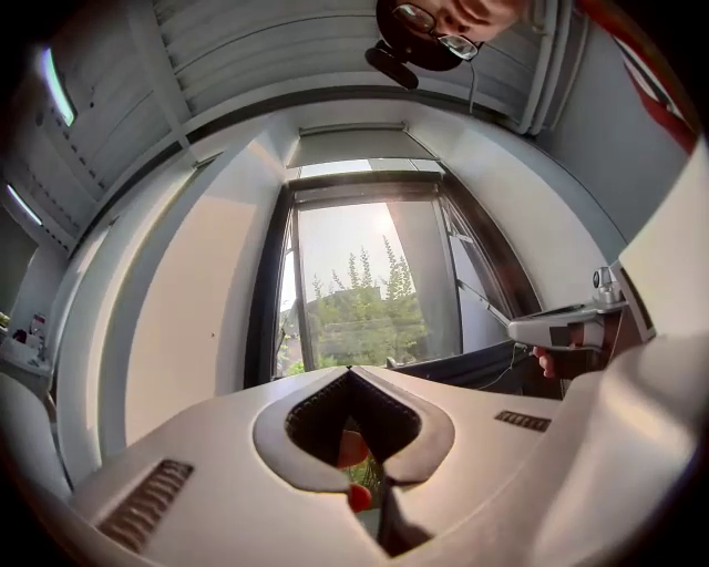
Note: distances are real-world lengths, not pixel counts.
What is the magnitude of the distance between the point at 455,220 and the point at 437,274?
249 millimetres

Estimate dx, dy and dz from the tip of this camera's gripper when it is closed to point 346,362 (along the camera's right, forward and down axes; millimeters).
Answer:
(-32, 566, 284)

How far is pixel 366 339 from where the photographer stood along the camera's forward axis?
0.69 m

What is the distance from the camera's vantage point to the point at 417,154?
0.68 m

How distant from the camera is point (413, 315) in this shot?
0.70m

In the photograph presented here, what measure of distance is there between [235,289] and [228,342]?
108 mm

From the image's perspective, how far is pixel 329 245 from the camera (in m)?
0.71

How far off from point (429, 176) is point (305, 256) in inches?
26.29

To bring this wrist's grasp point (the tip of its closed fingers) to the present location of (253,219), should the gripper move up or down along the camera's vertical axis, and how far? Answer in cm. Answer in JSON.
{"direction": "up", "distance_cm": 22.2}

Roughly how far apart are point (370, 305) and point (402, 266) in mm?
221

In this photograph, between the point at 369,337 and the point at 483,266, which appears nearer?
the point at 483,266

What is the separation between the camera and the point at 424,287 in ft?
2.32

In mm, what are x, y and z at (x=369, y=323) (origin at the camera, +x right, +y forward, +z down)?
(74, 691, 169)

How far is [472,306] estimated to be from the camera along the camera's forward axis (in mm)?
587

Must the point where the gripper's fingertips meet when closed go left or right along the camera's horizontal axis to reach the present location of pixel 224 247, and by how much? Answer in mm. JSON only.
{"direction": "left", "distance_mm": 252}

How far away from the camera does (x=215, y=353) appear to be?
22.1 centimetres

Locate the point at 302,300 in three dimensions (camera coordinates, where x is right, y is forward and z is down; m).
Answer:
(-0.199, 0.664, 0.068)

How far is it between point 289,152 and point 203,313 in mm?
870

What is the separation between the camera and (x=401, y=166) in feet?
2.18

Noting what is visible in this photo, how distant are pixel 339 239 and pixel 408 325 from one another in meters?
0.48

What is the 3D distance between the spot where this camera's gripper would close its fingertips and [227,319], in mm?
289

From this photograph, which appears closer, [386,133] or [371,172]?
[371,172]

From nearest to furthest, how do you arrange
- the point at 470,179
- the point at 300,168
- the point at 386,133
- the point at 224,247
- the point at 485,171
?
the point at 224,247
the point at 485,171
the point at 470,179
the point at 300,168
the point at 386,133

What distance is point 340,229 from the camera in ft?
2.35

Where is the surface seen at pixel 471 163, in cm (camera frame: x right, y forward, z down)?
(47.3, 49.3, -47.9)

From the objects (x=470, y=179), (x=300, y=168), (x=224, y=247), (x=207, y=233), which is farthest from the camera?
(x=300, y=168)

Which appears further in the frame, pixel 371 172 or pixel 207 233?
pixel 371 172
